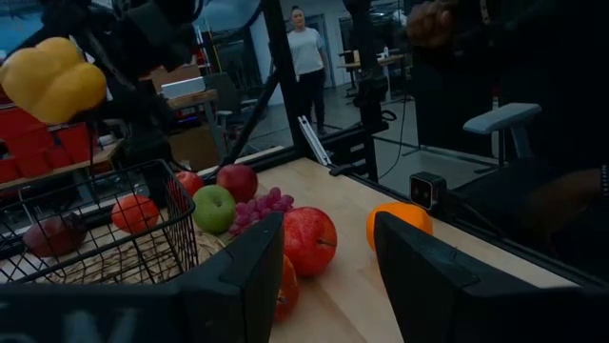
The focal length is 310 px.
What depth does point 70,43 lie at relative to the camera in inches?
12.79

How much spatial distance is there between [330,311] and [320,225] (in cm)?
9.5

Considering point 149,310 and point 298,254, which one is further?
point 298,254

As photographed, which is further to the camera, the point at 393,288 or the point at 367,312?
the point at 367,312

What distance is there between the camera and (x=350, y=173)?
0.67 metres

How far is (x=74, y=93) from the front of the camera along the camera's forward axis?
317mm

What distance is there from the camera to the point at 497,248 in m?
0.36

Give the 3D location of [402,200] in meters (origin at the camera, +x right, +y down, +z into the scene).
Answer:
(0.160, 0.043, 0.512)

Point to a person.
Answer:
[306,52]

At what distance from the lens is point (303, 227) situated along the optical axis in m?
0.36

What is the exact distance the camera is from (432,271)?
2.70 inches

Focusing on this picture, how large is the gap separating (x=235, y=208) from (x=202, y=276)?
47.9 centimetres

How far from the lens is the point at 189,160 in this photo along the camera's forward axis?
3004 millimetres

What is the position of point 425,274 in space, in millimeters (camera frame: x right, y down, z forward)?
(28, 23, 72)

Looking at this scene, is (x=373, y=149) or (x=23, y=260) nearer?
(x=23, y=260)

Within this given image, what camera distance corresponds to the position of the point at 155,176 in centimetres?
66.1

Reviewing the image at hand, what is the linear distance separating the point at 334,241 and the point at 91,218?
0.60m

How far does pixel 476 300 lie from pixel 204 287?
0.164 ft
